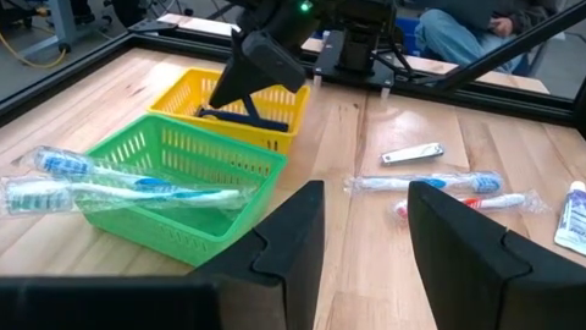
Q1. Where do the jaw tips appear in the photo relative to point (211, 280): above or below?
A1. above

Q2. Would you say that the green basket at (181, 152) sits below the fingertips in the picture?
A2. no

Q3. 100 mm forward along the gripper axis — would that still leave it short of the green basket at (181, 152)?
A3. yes

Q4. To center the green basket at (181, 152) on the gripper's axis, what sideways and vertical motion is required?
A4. 162 mm to the left and 96 mm down

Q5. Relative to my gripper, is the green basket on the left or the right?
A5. left

